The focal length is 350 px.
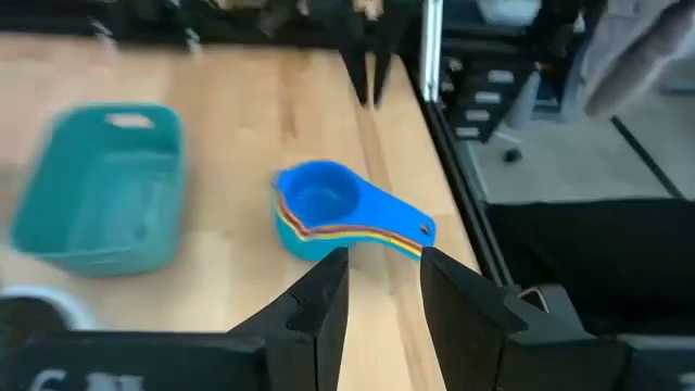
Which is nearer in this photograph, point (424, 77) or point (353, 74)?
point (353, 74)

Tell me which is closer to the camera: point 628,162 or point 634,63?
point 634,63

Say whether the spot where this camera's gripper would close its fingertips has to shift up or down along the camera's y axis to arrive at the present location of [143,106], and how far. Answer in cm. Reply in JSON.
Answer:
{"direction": "up", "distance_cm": 10.5}

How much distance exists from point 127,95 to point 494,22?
23.64 inches

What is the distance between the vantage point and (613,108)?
110.9 centimetres

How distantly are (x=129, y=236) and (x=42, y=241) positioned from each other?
6.4 cm

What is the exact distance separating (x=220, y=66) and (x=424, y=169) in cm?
30.1

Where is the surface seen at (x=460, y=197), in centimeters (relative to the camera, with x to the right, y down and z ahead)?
(12.5, -0.2, 39.9)

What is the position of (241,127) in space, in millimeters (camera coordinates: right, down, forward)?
(-127, -84, 410)

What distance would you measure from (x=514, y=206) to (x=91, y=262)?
58.9 centimetres

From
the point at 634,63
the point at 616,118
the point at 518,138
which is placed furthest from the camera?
the point at 616,118

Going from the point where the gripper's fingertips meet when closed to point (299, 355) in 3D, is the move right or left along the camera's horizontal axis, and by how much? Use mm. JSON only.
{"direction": "left", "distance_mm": 17}

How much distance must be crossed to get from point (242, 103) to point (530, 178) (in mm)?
1565

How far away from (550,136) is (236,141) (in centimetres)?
192.0

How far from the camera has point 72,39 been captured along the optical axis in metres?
0.450

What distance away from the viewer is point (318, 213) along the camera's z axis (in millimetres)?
294

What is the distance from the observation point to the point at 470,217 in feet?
1.253

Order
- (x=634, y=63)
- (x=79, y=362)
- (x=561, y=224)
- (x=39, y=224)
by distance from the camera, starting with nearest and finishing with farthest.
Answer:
(x=79, y=362), (x=39, y=224), (x=561, y=224), (x=634, y=63)

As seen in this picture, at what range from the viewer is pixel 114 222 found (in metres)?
0.331

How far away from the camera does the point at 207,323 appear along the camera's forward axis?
0.284m

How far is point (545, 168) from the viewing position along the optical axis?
171.0cm

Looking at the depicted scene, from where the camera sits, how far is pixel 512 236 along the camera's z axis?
562mm

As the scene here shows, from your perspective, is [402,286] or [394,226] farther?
[402,286]

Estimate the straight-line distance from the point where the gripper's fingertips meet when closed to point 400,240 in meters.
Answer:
0.182

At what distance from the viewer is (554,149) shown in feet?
5.931

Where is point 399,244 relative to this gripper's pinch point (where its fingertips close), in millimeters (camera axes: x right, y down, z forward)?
(30, 18, 179)

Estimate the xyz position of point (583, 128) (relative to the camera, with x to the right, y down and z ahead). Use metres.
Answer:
(1.316, -0.398, 1.966)
